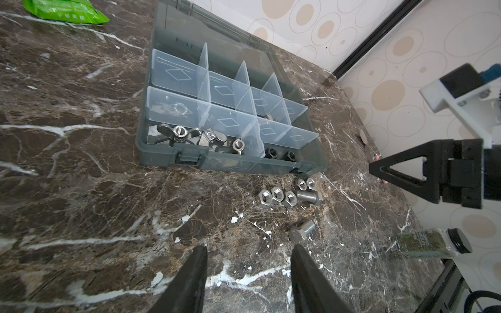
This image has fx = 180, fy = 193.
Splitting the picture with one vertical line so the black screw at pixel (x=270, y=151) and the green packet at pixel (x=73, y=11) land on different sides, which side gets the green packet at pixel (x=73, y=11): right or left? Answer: Left
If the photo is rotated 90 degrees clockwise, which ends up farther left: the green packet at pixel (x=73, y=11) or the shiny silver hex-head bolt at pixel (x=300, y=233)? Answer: The shiny silver hex-head bolt
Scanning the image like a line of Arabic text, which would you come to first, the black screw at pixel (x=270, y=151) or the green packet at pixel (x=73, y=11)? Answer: The black screw
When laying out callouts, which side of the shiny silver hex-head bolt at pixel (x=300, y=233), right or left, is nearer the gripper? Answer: Left
